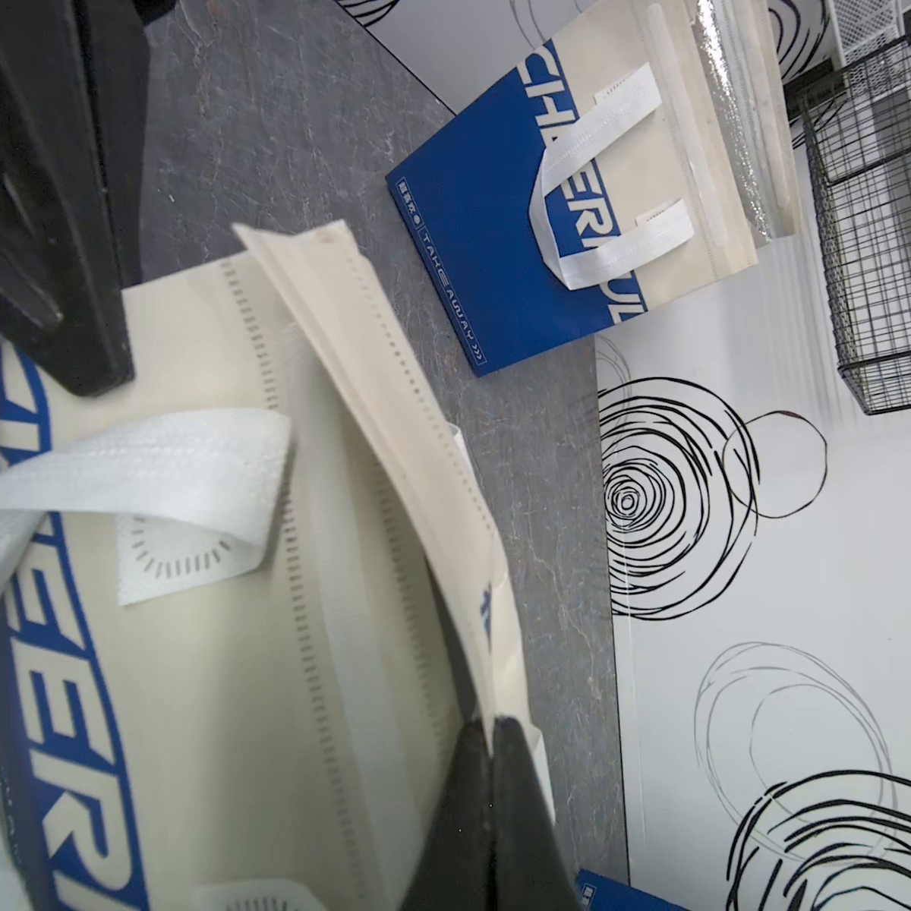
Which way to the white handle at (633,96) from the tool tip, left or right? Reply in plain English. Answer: Horizontally, the white handle at (633,96) is offset from the gripper to the right.
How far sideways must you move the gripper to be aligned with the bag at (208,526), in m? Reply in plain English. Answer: Relative to the jaws, the side-to-side position of the bag at (208,526) is 0.055 metres to the left.
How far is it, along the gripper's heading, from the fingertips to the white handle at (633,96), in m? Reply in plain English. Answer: To be level with the white handle at (633,96), the gripper must still advance 0.351 metres.
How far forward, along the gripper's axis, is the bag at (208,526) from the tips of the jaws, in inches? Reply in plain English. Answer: Looking down the gripper's axis, the fingertips are behind the bag at (208,526) by 0.8 inches.
